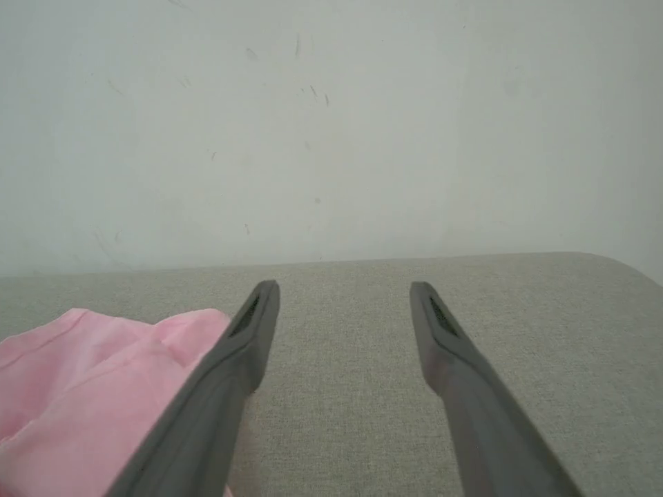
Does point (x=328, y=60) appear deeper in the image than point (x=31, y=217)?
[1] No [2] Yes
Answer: 1
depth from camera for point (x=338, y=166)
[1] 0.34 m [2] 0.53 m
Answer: 2
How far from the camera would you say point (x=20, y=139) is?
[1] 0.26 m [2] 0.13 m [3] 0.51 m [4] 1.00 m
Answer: 3
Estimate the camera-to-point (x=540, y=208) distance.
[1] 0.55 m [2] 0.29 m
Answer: 1
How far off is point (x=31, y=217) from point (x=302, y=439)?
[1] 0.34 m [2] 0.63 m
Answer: 2
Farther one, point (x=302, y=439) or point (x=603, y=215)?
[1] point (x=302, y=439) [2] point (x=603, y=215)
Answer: 2
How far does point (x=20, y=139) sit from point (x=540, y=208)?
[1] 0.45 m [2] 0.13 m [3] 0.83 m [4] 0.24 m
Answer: 3
